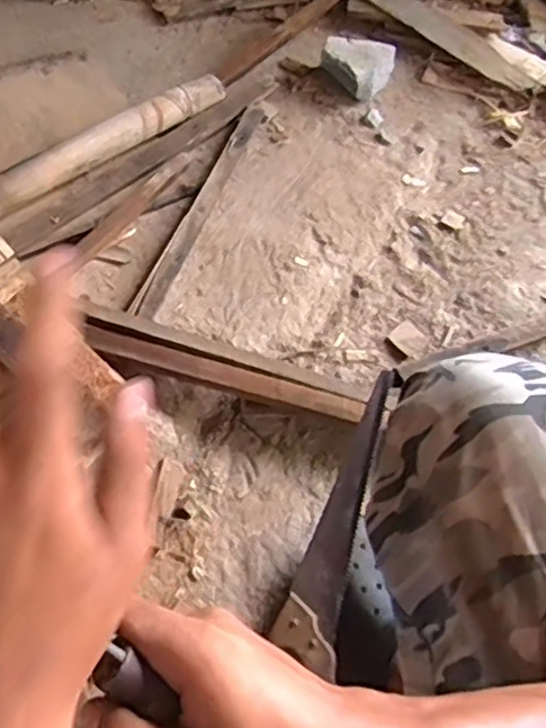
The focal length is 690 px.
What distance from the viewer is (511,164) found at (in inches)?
53.21

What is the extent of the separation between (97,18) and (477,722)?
1.417 m

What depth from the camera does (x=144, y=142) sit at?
3.658 feet

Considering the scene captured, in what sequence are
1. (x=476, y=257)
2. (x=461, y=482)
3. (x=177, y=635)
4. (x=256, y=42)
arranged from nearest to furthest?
(x=177, y=635)
(x=461, y=482)
(x=476, y=257)
(x=256, y=42)

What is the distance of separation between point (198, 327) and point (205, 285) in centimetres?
7.5

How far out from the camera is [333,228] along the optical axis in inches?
44.71

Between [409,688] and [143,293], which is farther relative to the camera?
[143,293]

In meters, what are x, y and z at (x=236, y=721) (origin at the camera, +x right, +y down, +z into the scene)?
(-0.017, 0.143, 0.301)

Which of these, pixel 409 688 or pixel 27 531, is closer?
pixel 27 531

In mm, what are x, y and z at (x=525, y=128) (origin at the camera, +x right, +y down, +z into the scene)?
(484, -465, 1376)

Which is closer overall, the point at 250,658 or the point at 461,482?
the point at 250,658

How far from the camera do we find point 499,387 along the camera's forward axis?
0.463m

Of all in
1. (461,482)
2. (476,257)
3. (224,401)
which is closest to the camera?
(461,482)

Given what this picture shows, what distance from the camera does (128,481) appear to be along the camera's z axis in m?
0.255

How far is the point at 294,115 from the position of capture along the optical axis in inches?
49.91

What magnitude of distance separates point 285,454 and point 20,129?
2.434 feet

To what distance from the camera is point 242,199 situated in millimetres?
1123

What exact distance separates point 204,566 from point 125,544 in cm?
64.6

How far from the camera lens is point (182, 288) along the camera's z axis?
102.5 cm

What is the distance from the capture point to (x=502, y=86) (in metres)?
1.363

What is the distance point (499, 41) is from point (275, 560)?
1.151 meters

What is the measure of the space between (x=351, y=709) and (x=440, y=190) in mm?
1062

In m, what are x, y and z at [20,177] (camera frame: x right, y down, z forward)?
(-0.395, -0.293, 1.005)
